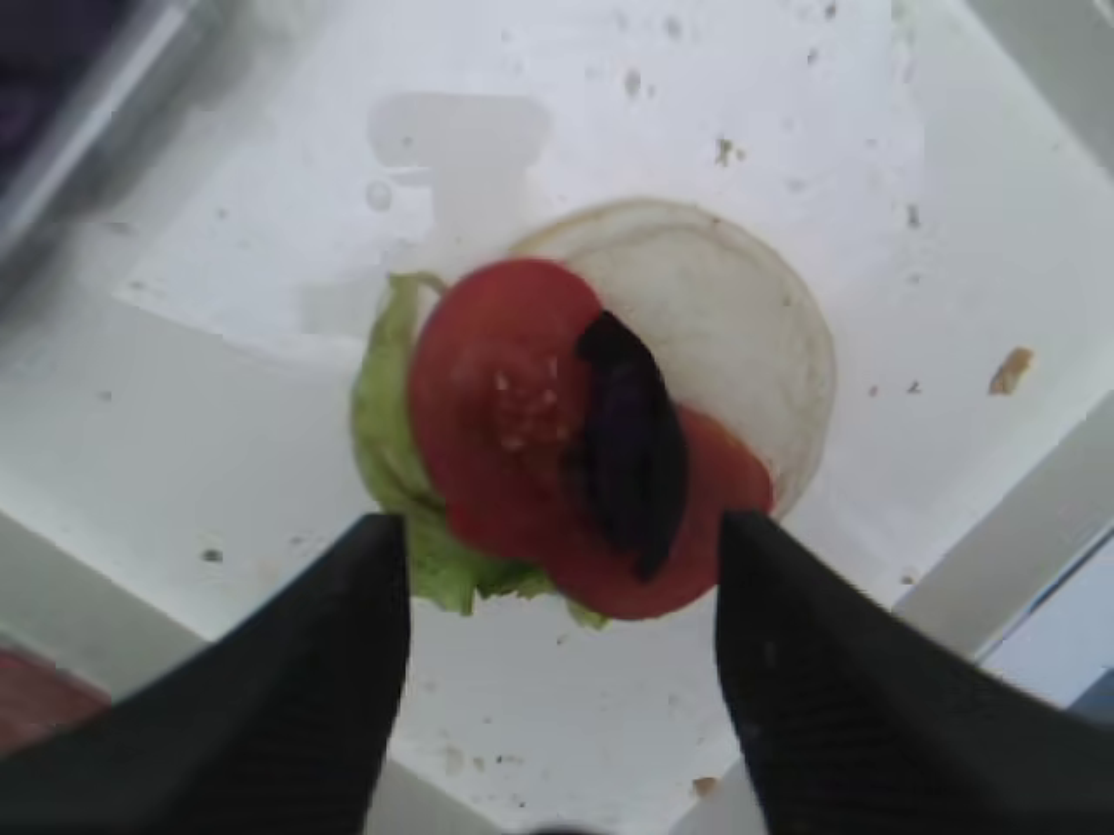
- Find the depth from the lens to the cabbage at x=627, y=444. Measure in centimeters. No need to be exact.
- Measured from the camera, the cabbage at x=627, y=444 is 17 cm away.
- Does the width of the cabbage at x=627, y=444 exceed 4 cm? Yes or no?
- no
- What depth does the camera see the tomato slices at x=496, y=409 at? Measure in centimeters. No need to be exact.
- The camera is separated from the tomato slices at x=496, y=409 by 18 cm.
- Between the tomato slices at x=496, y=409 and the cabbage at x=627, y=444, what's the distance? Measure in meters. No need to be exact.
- A string stretched from the tomato slices at x=496, y=409 to the cabbage at x=627, y=444 would measure 0.03 m.
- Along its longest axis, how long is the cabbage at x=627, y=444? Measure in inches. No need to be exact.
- The maximum extent of the cabbage at x=627, y=444 is roughly 2 in.
